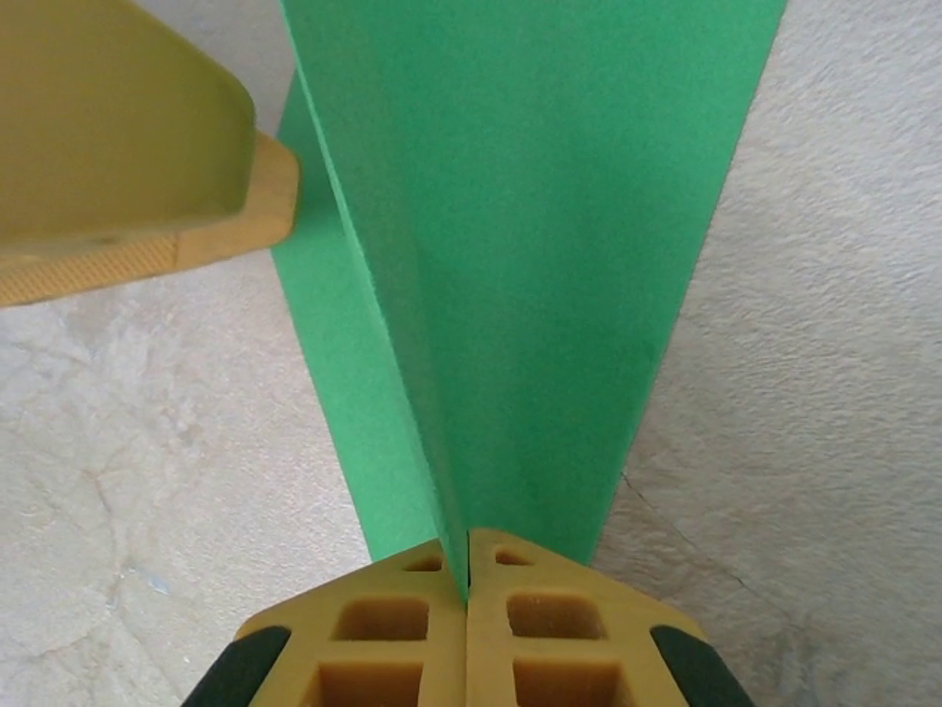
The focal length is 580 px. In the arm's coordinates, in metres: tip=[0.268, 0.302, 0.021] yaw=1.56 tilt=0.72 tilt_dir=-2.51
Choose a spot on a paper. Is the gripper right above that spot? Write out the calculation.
Paper: at (515, 265)
Where the gripper would land: (499, 545)
Error right in the image ≈ 0.004 m
Error up in the image ≈ 0.050 m
Image right, in the arm's axes = (cos(yaw), sin(yaw)) = (cos(1.56), sin(1.56)) = (0.011, 1.000)
Image up, in the arm's axes = (-sin(yaw), cos(yaw)) = (-1.000, 0.011)
Move = error right × image right + error up × image up = 0.004 × (0.011, 1.000) + 0.050 × (-1.000, 0.011) = (-0.050, 0.005) m
Goal = tip + move = (0.268, 0.302) + (-0.050, 0.005) = (0.218, 0.307) m
Distance to move = √((-0.050)² + 0.005²) = 0.050 m
Lined up (within 0.02 m)? 0.050 ≥ 0.02, so no
